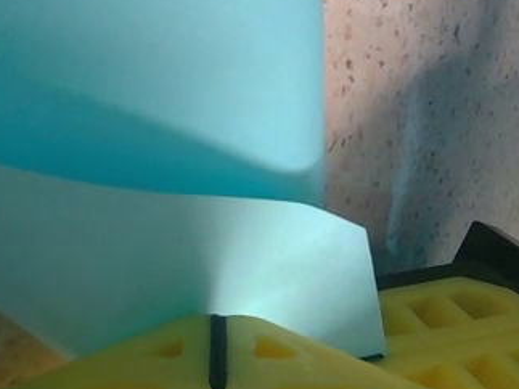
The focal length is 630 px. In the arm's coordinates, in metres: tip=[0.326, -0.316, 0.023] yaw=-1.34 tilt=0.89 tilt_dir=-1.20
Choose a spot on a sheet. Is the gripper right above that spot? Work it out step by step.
Sheet: pixel (98, 102)
Spot straight below the gripper: (160, 312)
Offset right in the picture ≈ -0.013 m
Offset up in the picture ≈ 0.040 m
Picture right, in the arm's axes = (cos(yaw), sin(yaw)) = (cos(-1.34), sin(-1.34)) = (0.229, -0.973)
Picture up, in the arm's axes = (-sin(yaw), cos(yaw)) = (0.973, 0.229)
Move = offset right × picture right + offset up × picture up = -0.013 × (0.229, -0.973) + 0.040 × (0.973, 0.229) = (0.036, 0.022) m
New position = tip + move = (0.326, -0.316) + (0.036, 0.022) = (0.362, -0.294) m
Distance to move = √(0.036² + 0.022²) = 0.042 m
Lined up (within 0.02 m)? 0.042 ≥ 0.02, so no
